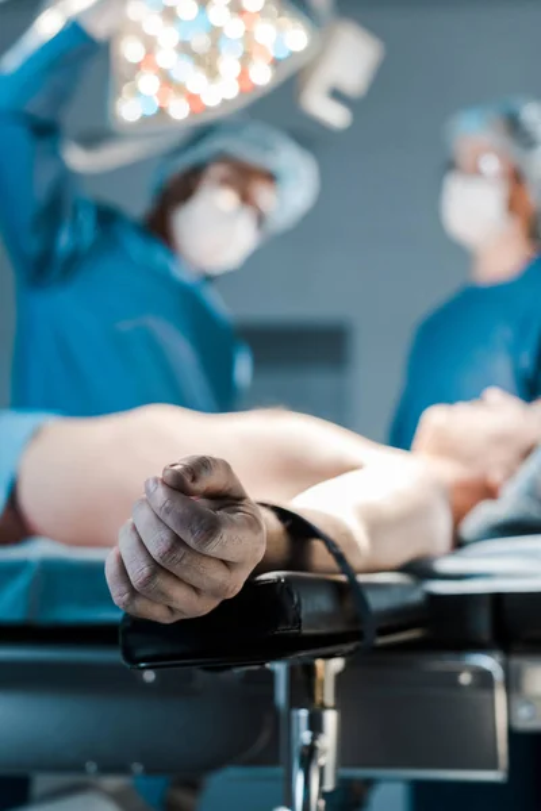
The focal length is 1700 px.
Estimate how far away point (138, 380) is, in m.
2.571
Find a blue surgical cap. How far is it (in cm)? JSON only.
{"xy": [256, 154], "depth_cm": 277.9}
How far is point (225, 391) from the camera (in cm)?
278.5
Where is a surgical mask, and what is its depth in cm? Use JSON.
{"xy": [215, 230], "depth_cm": 280.3}
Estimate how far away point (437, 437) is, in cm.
215.5
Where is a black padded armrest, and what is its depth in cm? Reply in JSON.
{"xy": [277, 623], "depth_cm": 129.3}
